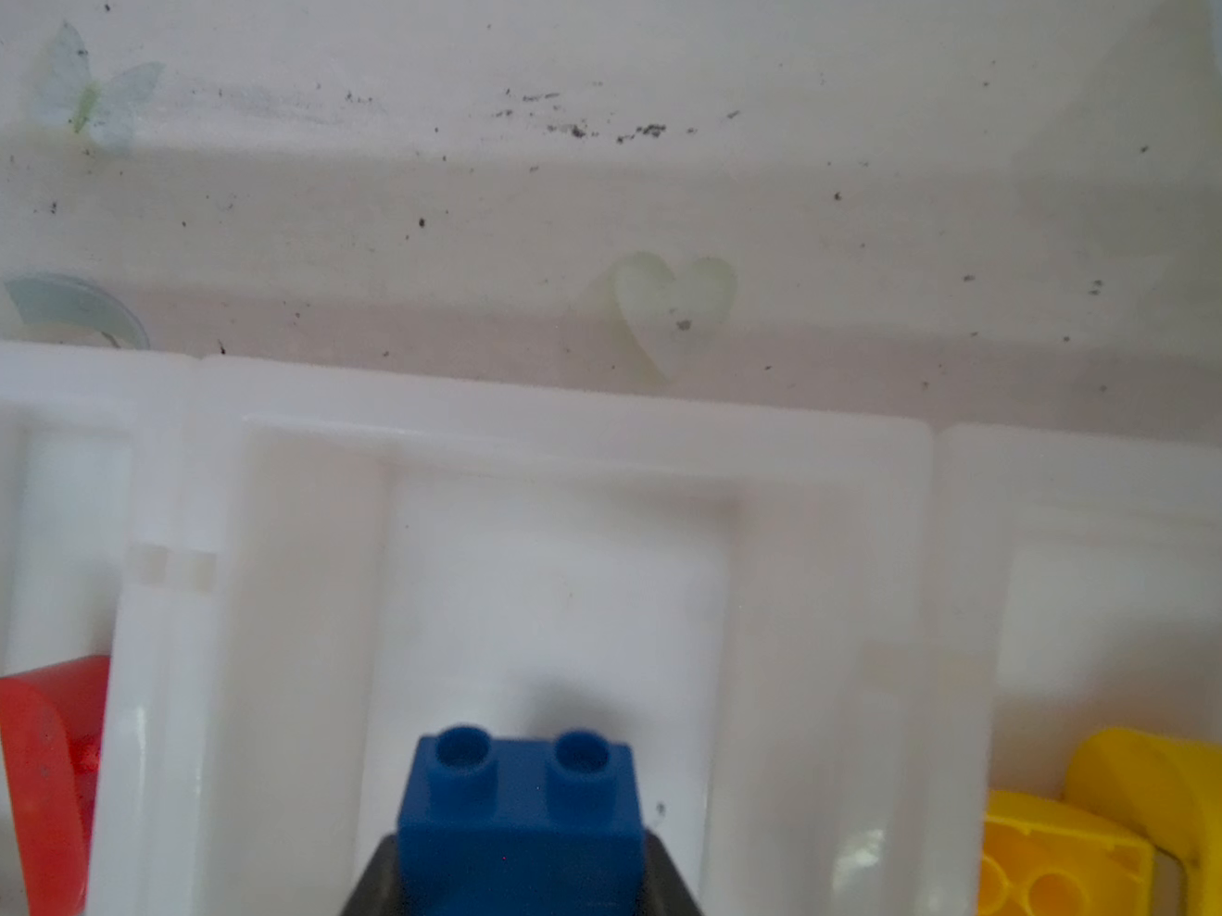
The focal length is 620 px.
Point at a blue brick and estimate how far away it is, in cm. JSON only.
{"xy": [522, 813], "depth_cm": 7.9}
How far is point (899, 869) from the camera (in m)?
0.092
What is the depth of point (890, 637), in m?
0.093
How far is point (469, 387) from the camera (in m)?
0.102
